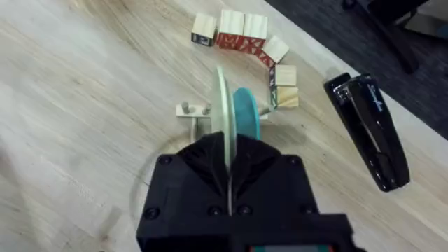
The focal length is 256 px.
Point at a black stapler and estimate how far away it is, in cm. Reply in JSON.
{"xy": [370, 133], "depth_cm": 35.3}
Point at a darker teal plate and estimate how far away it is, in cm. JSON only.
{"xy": [246, 115], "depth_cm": 27.2}
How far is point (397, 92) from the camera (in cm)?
137.7
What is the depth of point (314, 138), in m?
0.379
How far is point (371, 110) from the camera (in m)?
0.333
